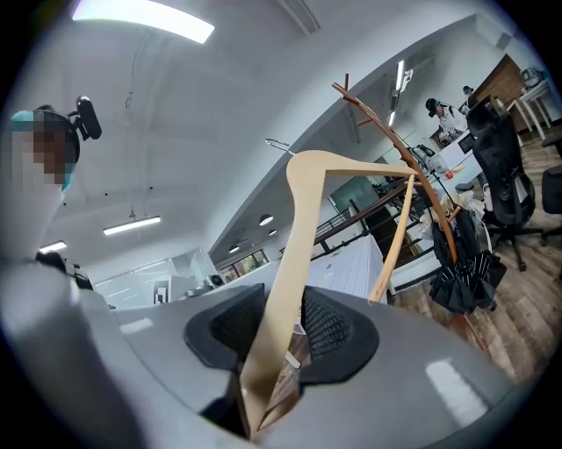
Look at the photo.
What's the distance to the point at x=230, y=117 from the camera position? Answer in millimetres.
1920 millimetres

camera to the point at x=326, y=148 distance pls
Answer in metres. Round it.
4.54 metres

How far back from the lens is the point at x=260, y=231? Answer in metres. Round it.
6.74 metres

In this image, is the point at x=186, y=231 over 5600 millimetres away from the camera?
nope

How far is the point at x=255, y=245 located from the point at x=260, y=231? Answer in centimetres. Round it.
76 centimetres

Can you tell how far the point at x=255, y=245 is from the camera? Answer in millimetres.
6801 millimetres

